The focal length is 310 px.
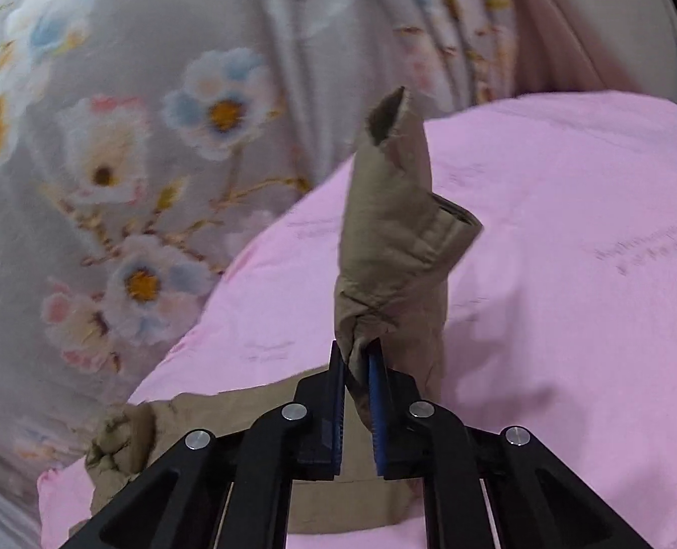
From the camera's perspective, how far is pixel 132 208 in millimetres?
387

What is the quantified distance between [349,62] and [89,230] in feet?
1.563

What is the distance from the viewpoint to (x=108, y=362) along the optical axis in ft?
1.513

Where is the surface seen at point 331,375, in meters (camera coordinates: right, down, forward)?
(-0.002, 0.033, 0.099)

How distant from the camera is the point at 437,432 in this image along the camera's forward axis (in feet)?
0.226

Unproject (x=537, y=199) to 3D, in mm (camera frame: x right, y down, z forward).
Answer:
(171, -65, 223)

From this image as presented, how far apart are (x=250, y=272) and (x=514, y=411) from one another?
0.377 metres

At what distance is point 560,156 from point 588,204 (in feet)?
0.256

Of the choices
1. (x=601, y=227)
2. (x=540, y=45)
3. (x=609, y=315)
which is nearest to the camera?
(x=609, y=315)

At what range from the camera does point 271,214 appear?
502 mm

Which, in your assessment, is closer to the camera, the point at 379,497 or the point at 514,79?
the point at 379,497

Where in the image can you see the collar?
(121, 444)

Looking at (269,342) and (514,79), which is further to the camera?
(514,79)

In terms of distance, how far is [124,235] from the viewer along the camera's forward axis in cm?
39.7

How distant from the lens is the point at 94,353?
1.437ft

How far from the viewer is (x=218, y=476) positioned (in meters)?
0.067

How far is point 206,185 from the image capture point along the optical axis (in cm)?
43.2

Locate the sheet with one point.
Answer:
[579,288]

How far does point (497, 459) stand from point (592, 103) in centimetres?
42.2
